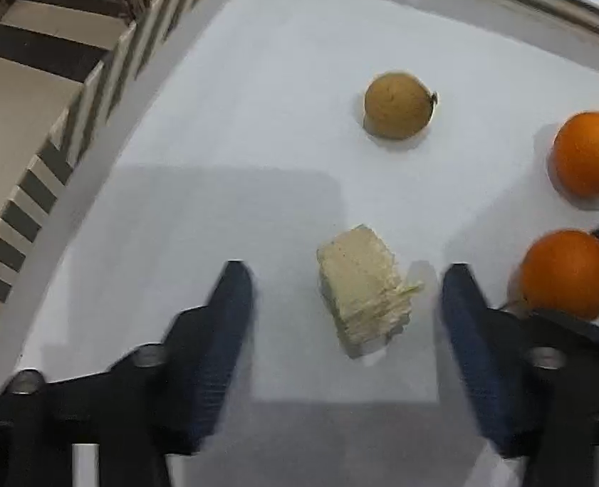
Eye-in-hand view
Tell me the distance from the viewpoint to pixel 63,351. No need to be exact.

~13 centimeters

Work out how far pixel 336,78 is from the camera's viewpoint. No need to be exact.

~17 centimeters

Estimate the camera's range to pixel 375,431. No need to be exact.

~12 centimeters

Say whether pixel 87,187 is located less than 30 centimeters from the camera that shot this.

yes

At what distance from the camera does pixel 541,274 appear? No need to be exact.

~11 centimeters

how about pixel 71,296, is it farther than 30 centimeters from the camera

no

